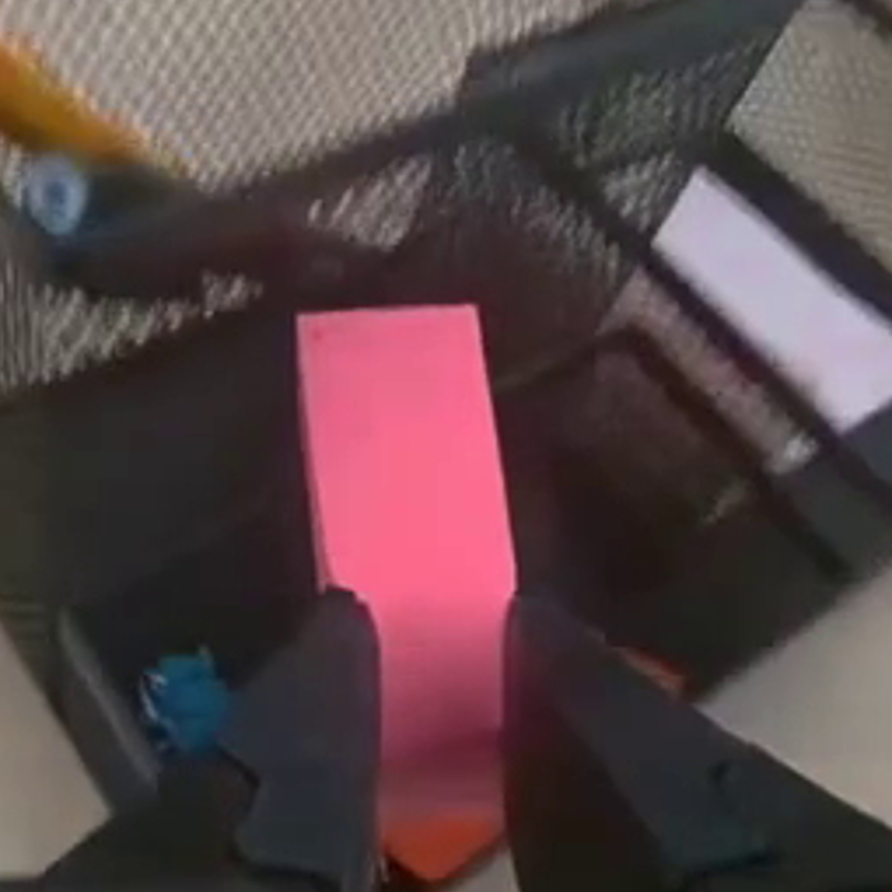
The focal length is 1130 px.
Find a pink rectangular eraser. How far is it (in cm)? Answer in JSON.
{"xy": [400, 421], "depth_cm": 11.4}
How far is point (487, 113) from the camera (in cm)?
11.0
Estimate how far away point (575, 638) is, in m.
0.10
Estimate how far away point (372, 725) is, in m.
0.08
